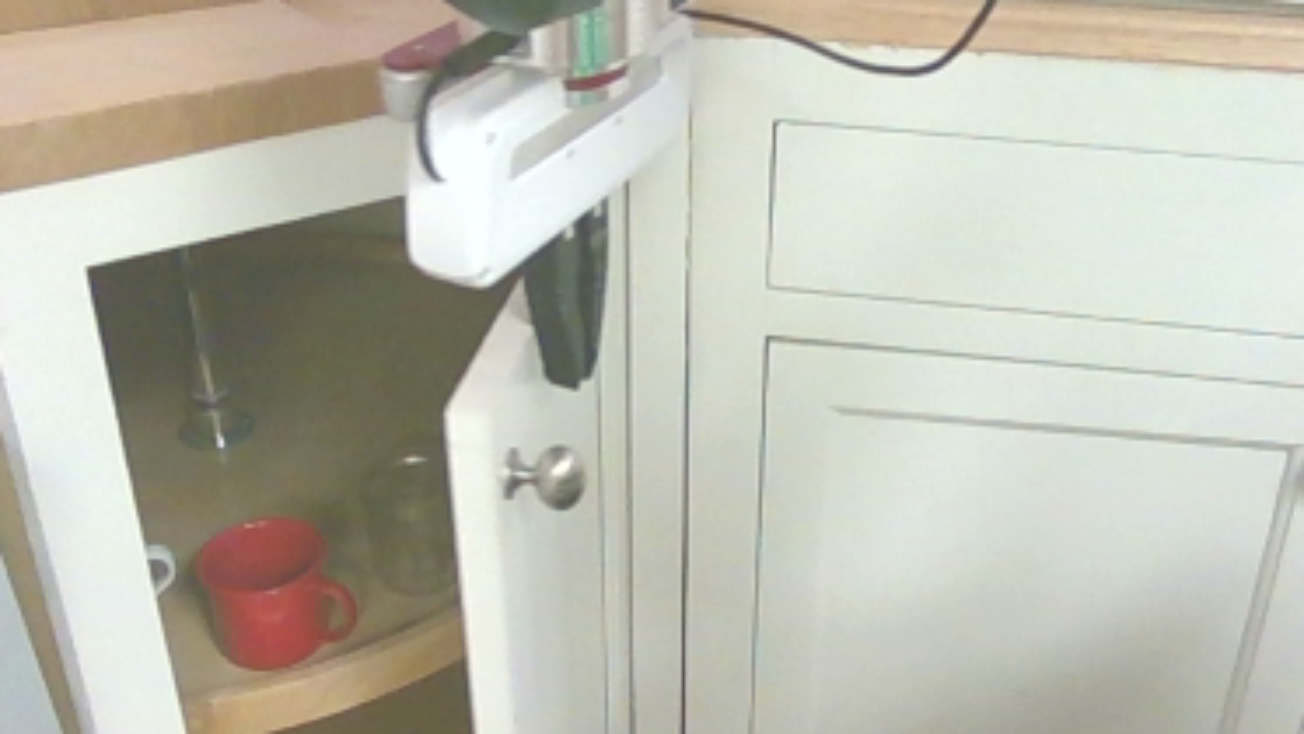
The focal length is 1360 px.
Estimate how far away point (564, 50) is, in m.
0.559
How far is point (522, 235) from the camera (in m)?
0.577
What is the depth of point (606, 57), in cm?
56.8
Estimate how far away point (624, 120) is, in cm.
63.7
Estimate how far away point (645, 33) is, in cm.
58.3
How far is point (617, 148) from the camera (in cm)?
63.7
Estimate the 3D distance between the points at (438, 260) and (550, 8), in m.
0.154
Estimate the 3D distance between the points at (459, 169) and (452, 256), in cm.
3.8
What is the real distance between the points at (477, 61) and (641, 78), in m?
0.123
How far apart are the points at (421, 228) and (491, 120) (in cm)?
5.3
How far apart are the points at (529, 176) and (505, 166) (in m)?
0.017
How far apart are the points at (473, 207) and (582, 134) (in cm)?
8.4
